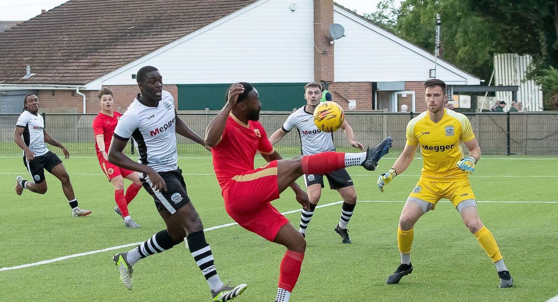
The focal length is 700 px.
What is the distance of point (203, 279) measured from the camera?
730cm

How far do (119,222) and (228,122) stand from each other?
6.10 metres

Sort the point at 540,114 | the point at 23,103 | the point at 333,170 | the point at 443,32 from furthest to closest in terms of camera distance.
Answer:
1. the point at 443,32
2. the point at 23,103
3. the point at 540,114
4. the point at 333,170

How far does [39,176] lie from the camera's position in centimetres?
1247

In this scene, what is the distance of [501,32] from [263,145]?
37.5 m

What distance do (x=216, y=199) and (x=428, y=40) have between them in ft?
165

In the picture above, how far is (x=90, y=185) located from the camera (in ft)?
56.1

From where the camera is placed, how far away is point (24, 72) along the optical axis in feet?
124

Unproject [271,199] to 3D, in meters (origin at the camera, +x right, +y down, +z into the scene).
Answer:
(-0.06, 0.40, 5.78)

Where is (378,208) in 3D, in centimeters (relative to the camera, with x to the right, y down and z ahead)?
(182, 105, 1282)

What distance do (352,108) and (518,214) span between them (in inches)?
927

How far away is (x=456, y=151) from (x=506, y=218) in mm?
4733

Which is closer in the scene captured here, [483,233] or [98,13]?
[483,233]

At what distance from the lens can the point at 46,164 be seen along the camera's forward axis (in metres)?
12.4

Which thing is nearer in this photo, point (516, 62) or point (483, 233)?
point (483, 233)

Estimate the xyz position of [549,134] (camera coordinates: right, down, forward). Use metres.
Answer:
(9.39, -0.56, 24.33)

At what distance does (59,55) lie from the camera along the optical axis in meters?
38.5

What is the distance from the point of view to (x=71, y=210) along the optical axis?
42.4 ft

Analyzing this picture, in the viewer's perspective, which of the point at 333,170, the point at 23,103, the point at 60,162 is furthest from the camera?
the point at 23,103

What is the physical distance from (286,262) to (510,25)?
35736 mm

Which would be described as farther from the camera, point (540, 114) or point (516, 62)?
point (516, 62)

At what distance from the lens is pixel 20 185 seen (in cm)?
1330

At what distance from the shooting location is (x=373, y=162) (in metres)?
5.50
